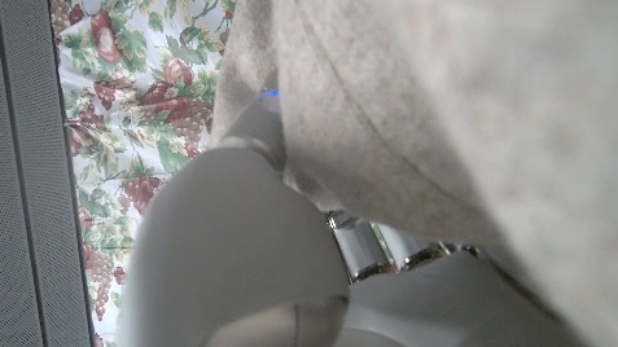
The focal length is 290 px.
- Which is farther away in this picture, the spot at pixel (x=48, y=69) or the spot at pixel (x=113, y=48)?
- Farther: the spot at pixel (x=48, y=69)
- is the spot at pixel (x=118, y=253) closer than 100 cm to the camera
- yes
- How far is the spot at pixel (x=23, y=123) to the spot at pixel (x=113, y=48)?
- Best guess: 90.5 cm.
- Which is the far one, the spot at pixel (x=115, y=219) or the spot at pixel (x=39, y=286)?
- The spot at pixel (x=39, y=286) is more distant.
